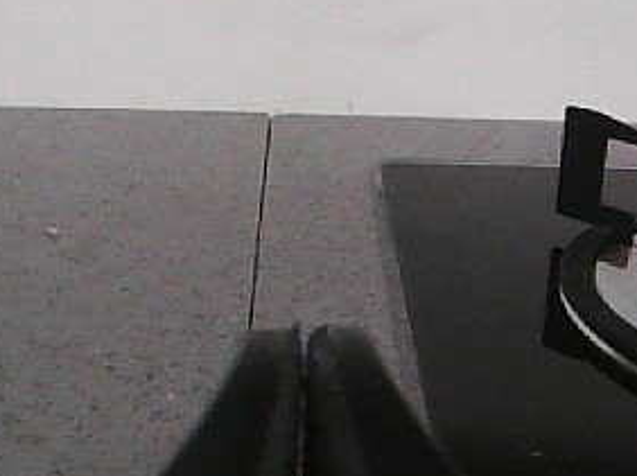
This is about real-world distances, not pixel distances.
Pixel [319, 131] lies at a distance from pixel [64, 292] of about 25cm.
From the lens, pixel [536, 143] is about 64cm away.
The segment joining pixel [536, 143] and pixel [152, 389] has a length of 34cm.
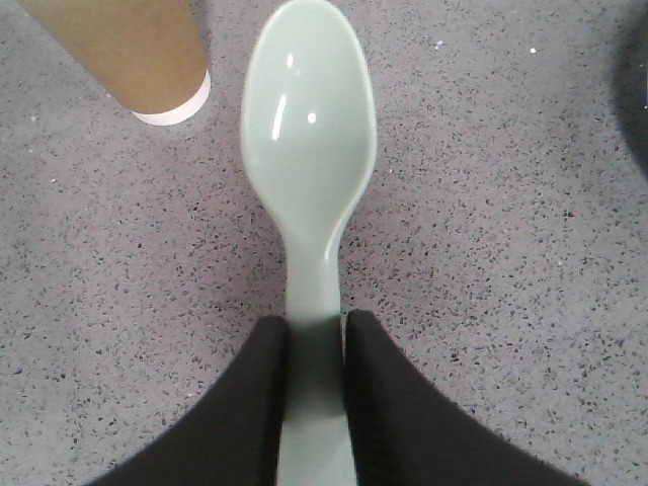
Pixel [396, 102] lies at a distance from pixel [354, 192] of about 21cm.
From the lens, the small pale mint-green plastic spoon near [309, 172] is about 12cm away.
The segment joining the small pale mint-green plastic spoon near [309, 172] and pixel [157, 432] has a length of 20cm.
